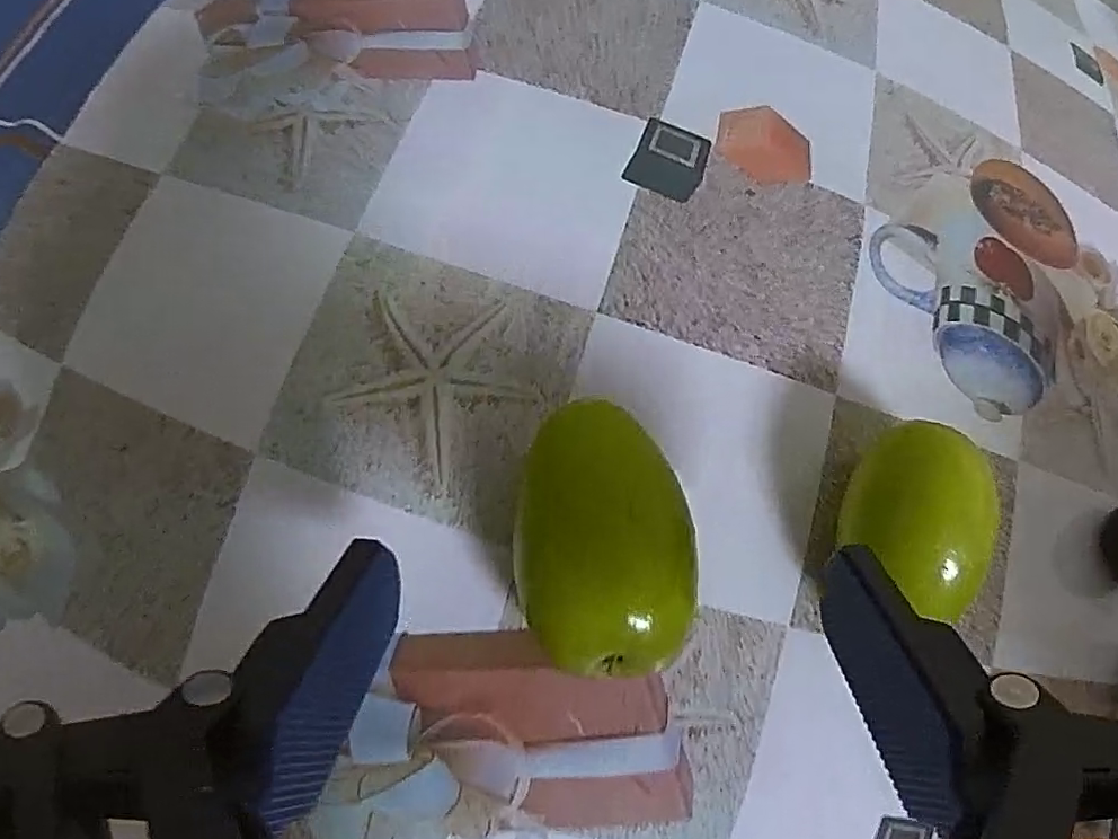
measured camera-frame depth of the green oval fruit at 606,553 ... 122 mm
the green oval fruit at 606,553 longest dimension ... 55 mm
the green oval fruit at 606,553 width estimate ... 34 mm
